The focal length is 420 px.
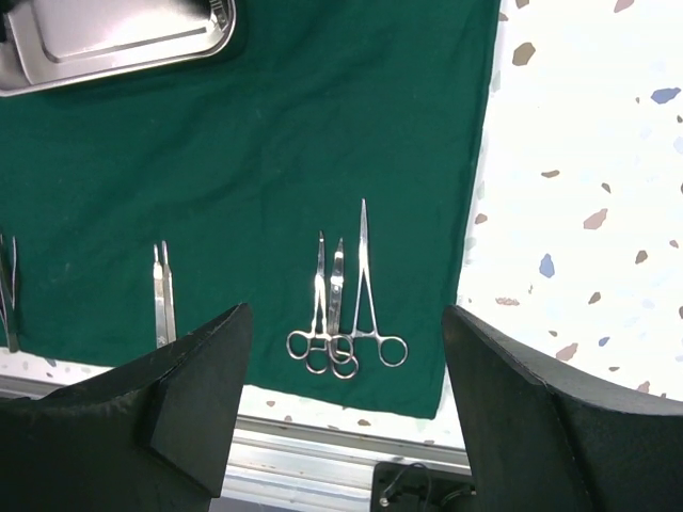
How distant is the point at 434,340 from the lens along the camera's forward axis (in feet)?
1.263

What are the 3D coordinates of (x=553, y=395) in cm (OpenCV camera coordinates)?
(3.4, 2.2, 6.9)

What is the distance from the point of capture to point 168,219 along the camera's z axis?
15.69 inches

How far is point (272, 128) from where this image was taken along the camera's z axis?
36.3 cm

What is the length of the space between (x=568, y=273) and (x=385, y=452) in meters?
0.248

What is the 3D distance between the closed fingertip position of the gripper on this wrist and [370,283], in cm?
23.6

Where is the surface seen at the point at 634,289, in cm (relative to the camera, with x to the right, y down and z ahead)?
(24.1, 2.3, 35.2)

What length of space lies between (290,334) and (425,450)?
17.9cm

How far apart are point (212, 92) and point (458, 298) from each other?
11.14 inches

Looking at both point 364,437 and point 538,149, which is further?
point 364,437

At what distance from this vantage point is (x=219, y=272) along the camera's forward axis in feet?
1.330

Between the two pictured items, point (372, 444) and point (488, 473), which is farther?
point (372, 444)

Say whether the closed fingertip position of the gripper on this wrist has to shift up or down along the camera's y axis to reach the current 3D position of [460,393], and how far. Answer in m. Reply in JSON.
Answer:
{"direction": "down", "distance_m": 0.021}

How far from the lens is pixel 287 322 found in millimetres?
404

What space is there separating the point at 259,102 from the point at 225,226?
11.6cm

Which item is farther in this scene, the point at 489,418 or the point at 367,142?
the point at 367,142

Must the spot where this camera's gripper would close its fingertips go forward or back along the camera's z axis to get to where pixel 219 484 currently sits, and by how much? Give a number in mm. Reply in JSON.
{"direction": "back", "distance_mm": 36}

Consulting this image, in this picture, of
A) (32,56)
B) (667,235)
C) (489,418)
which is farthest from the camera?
(32,56)

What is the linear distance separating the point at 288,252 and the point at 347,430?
0.192 m

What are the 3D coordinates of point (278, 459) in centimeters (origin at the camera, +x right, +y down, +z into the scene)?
(-7.7, 21.1, 44.7)

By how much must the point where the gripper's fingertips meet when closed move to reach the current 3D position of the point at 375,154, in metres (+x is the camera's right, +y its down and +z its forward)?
(0.023, -0.110, 0.207)

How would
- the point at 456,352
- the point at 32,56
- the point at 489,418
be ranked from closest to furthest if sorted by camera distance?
the point at 489,418 < the point at 456,352 < the point at 32,56

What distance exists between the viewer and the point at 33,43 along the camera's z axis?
15.01 inches

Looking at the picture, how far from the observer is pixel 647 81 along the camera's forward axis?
1.034ft

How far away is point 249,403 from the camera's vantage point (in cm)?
43.7

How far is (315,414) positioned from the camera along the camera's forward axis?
16.85 inches

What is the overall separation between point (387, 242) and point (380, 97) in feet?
0.399
